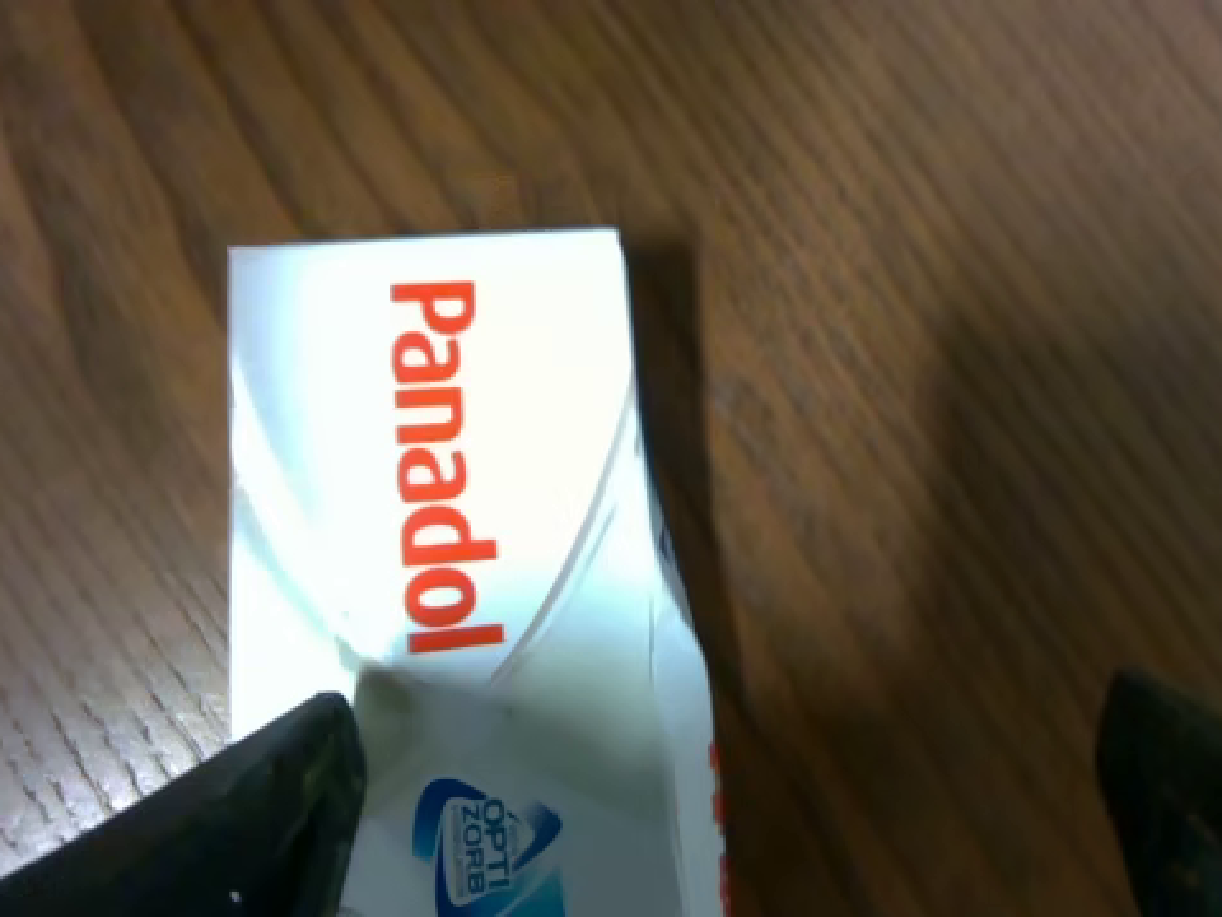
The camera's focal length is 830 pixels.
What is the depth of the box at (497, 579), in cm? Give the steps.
Actual size ≈ 5.2 cm
Edges: (231, 594), (673, 570)
Apparent size = sqrt((673 - 231)^2 + (594 - 570)^2) = 443 px
Depth = focal length * actual size / apparent size = 830 * 5.2 / 443 = 9.7 cm
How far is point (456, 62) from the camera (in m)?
0.138
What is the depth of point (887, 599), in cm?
13.4
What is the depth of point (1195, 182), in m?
0.159
